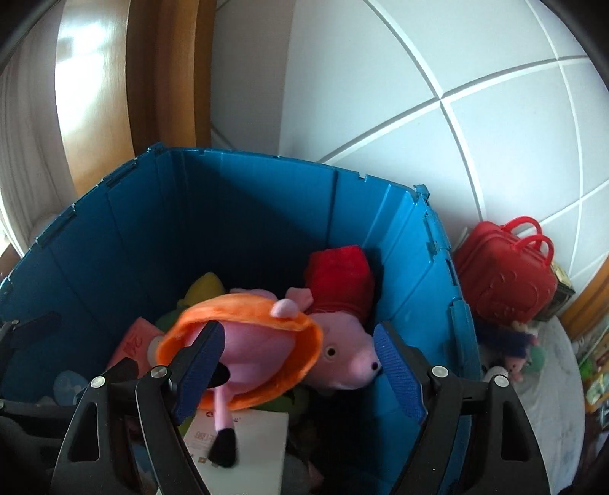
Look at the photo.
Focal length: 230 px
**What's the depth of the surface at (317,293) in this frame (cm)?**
Around 28.2 cm.

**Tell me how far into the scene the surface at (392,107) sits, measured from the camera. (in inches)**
Maybe 13.6 in.

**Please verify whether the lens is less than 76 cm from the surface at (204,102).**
Yes.

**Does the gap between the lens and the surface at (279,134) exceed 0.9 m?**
No.

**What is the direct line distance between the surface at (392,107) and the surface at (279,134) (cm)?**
Around 22.7 cm.

